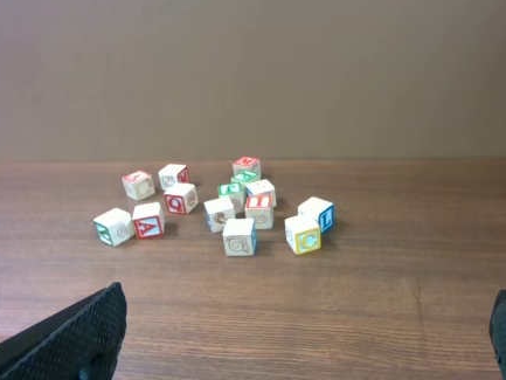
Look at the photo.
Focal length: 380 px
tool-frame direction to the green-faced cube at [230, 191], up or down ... down
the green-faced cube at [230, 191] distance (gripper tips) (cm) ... 40.2
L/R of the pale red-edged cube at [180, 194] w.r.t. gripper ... left
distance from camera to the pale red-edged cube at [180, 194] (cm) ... 48.7
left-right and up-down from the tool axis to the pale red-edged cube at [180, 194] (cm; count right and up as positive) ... (-16.7, -16.2)
